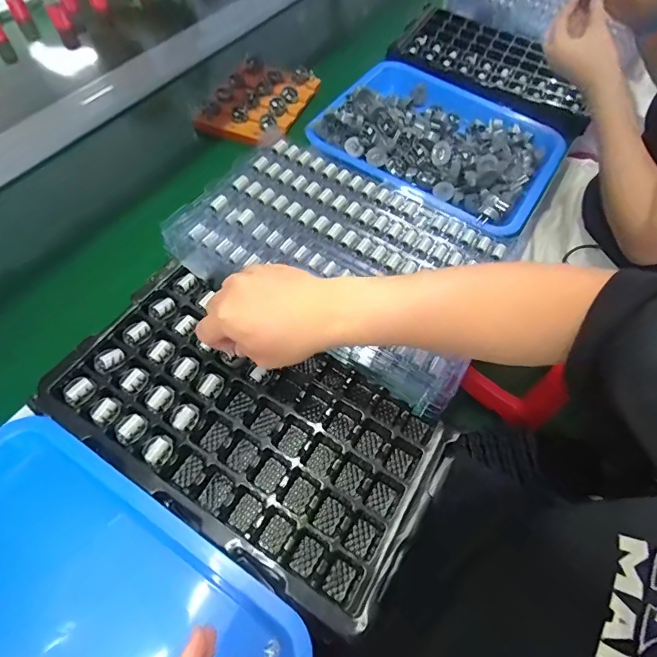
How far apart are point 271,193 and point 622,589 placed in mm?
492

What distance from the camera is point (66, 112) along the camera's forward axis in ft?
4.333

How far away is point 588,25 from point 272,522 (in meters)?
0.729

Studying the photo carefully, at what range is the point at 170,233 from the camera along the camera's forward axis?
0.464 m

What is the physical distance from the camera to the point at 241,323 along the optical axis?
1.071ft

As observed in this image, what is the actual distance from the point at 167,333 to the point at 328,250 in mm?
200

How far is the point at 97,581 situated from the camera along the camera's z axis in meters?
0.497

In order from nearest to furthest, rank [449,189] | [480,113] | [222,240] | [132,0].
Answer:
[222,240] → [449,189] → [480,113] → [132,0]

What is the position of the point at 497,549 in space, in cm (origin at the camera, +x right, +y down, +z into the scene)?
(16.8, 22.0, 40.4)

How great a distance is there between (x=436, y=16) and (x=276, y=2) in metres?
0.989

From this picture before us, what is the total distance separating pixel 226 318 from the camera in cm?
32.9

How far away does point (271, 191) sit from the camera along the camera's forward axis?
506 millimetres

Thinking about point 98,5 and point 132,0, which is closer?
point 98,5

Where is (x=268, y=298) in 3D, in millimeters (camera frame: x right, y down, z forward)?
(-48, -24, 325)

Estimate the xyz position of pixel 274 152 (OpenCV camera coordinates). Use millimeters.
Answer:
(-72, -237, 545)

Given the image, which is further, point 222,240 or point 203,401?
point 222,240

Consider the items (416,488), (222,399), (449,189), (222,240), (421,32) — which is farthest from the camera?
(421,32)

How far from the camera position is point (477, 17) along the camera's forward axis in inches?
31.46

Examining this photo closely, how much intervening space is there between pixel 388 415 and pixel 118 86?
63.06 inches

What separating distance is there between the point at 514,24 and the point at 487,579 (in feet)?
3.152

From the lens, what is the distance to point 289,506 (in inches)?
14.70

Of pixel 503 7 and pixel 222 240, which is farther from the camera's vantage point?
pixel 503 7

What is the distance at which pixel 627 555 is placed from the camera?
0.879ft
